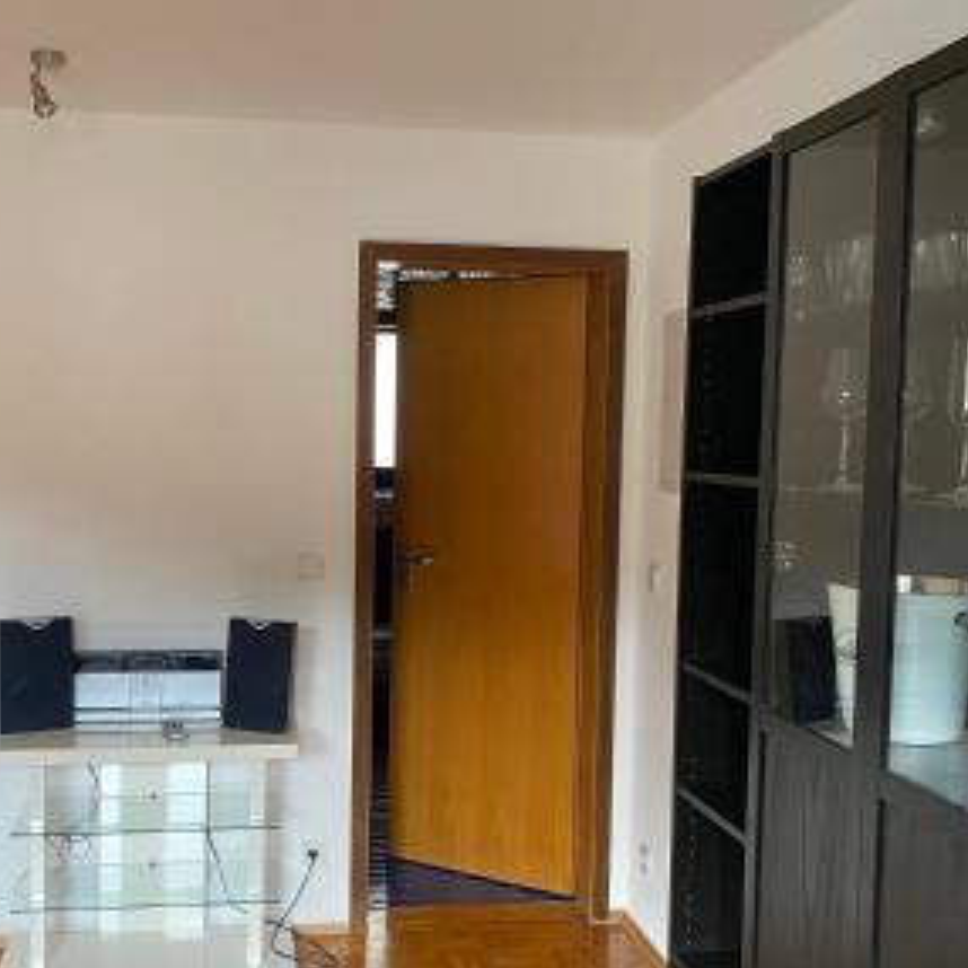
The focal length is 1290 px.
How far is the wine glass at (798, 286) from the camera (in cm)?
213.9
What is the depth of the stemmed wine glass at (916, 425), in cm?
177.2
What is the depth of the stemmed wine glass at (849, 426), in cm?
198.0
